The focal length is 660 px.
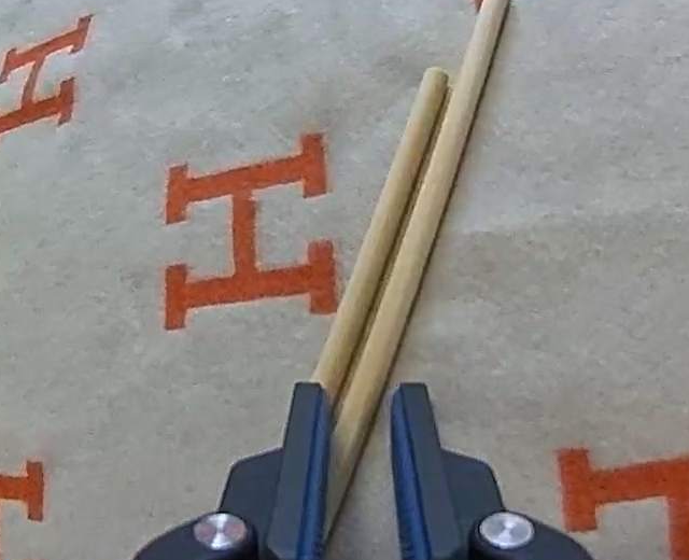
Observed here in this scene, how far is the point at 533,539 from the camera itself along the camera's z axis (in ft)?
0.26

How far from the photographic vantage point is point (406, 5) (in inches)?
6.29

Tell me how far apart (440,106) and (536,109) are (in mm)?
23

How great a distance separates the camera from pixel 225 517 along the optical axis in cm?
8.4

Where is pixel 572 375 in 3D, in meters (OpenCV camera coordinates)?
(0.044, 0.019, 0.122)

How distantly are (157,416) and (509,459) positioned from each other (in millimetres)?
82

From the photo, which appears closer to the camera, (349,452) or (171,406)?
(349,452)

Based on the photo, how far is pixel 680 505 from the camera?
10.7 cm

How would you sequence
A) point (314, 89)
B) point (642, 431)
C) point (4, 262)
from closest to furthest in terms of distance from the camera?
point (642, 431), point (314, 89), point (4, 262)

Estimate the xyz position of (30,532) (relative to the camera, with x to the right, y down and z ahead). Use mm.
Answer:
(-85, 70, 155)

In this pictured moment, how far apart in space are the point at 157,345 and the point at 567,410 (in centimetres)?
9.6

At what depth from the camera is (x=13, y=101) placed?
0.21 m

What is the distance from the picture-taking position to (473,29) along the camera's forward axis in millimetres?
151

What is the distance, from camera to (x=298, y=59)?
0.17 m

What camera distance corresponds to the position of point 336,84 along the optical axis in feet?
0.52

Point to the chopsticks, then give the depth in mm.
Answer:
(409, 224), 140 mm

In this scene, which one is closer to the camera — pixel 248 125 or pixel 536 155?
pixel 536 155

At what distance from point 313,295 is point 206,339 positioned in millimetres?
29
